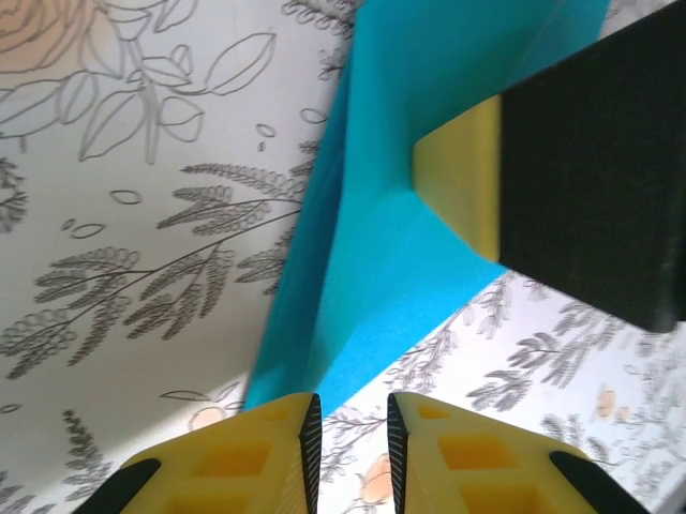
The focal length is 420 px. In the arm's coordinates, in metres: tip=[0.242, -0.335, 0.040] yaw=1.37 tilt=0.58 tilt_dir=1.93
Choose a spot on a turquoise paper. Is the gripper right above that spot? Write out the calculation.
Turquoise paper: pixel (393, 273)
Going straight down, the gripper lands at: (310, 371)
Offset right in the image ≈ 0.028 m
Offset up in the image ≈ 0.025 m
Image right, in the arm's axes = (cos(yaw), sin(yaw)) = (cos(1.37), sin(1.37)) = (0.199, 0.980)
Image up, in the arm's axes = (-sin(yaw), cos(yaw)) = (-0.980, 0.199)
Move = offset right × image right + offset up × image up = 0.028 × (0.199, 0.980) + 0.025 × (-0.980, 0.199) = (-0.019, 0.032) m
Goal = tip + move = (0.242, -0.335) + (-0.019, 0.032) = (0.223, -0.303) m
Length of the move = √((-0.019)² + 0.032²) = 0.037 m
Lined up (within 0.02 m)? 0.037 ≥ 0.02, so no
